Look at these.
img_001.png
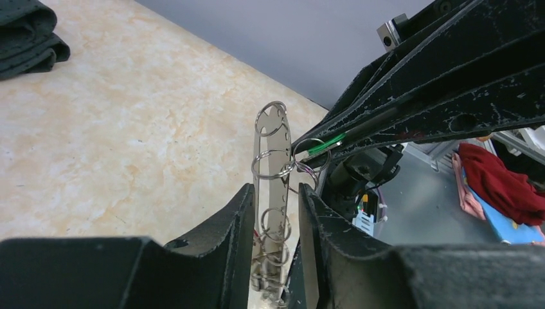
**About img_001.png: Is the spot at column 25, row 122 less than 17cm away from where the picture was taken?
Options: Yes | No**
No

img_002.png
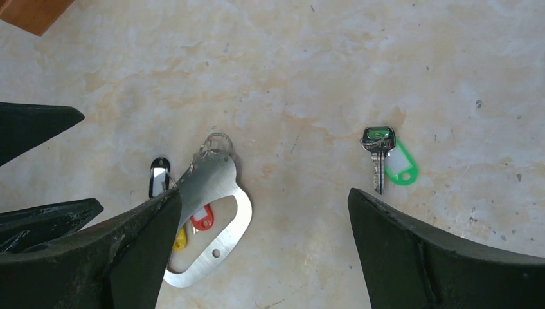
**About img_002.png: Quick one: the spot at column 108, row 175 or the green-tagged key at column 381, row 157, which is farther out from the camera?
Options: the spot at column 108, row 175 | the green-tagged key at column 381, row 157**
the spot at column 108, row 175

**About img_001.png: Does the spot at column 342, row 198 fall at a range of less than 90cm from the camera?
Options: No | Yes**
Yes

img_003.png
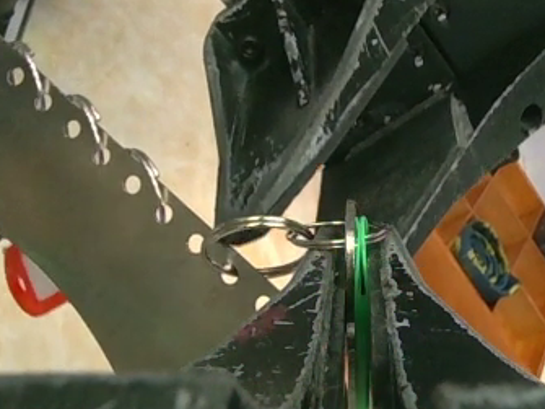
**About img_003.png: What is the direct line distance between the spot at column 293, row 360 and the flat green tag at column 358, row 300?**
2.6cm.

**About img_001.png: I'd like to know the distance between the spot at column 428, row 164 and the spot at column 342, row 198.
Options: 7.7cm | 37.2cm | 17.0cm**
37.2cm

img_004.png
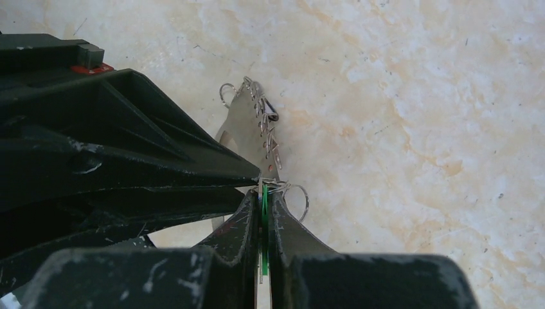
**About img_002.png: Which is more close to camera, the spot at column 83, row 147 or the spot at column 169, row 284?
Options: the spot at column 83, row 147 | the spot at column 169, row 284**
the spot at column 169, row 284

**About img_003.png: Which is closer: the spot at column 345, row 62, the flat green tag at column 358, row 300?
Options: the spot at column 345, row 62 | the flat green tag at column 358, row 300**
the flat green tag at column 358, row 300

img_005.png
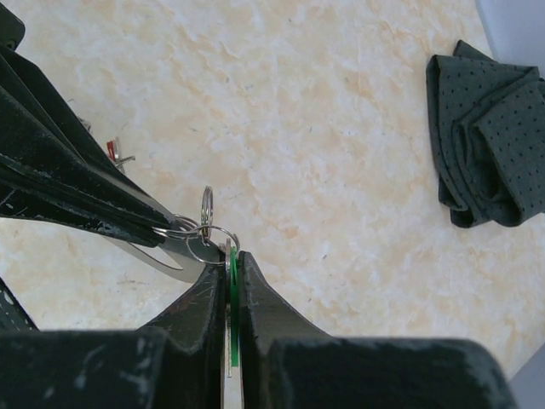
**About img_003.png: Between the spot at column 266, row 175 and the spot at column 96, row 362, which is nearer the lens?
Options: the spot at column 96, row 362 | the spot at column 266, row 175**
the spot at column 266, row 175

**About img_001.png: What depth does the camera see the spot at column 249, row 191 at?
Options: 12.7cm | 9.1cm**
12.7cm

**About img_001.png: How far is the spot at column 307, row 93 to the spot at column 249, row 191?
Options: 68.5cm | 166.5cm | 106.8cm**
68.5cm

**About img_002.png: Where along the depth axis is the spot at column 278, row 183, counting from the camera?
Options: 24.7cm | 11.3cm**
24.7cm

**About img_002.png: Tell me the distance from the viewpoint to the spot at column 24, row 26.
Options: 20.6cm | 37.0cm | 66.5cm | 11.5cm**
37.0cm

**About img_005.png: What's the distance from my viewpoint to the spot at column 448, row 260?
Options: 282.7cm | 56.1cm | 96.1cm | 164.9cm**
56.1cm

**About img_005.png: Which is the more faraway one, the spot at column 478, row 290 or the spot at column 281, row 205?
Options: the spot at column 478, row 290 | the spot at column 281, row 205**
the spot at column 478, row 290

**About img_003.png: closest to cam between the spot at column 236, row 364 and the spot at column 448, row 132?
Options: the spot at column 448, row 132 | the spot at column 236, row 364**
the spot at column 236, row 364

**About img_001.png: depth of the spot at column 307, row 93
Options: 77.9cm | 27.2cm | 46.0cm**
77.9cm

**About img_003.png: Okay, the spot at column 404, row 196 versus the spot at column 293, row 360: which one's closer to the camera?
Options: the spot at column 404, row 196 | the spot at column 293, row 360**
the spot at column 293, row 360

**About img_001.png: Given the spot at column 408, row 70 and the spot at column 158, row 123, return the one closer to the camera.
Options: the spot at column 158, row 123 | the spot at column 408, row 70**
the spot at column 408, row 70

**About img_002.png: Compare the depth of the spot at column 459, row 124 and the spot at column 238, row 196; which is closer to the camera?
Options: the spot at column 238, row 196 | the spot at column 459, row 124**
the spot at column 459, row 124

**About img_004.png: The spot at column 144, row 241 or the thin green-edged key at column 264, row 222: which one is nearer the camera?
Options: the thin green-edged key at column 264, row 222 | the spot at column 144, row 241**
the thin green-edged key at column 264, row 222

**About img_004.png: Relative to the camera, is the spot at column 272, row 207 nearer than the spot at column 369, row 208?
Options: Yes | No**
Yes

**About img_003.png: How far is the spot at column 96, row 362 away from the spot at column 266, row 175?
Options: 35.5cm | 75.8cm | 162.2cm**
35.5cm

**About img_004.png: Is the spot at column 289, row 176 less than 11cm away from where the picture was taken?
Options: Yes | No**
No

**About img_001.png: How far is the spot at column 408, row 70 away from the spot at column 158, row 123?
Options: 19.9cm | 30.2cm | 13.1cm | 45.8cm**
45.8cm

